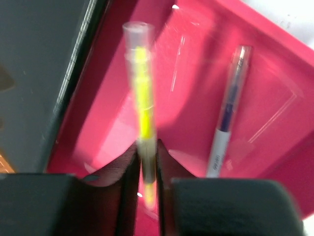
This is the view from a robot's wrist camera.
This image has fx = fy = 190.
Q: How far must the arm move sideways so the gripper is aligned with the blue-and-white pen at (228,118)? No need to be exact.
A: right: 5 centimetres
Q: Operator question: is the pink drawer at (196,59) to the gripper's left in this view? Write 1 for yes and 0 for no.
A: 0
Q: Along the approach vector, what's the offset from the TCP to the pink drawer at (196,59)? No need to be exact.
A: about 3 centimetres
